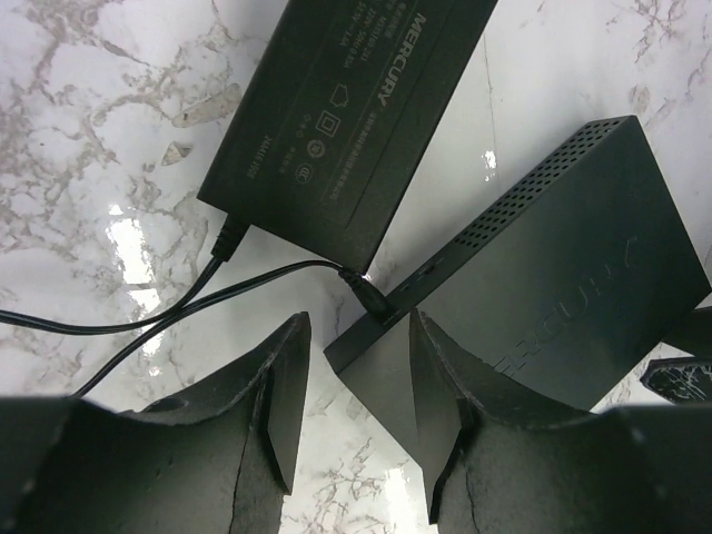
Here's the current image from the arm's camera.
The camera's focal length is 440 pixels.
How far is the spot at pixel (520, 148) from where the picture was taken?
19.2 centimetres
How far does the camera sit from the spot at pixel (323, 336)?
18.1 centimetres
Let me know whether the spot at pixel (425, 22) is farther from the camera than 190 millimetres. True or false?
False
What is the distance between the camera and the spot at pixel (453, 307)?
16.7 centimetres
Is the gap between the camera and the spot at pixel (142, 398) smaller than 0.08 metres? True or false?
False
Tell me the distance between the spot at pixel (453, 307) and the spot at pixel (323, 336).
5.5 centimetres
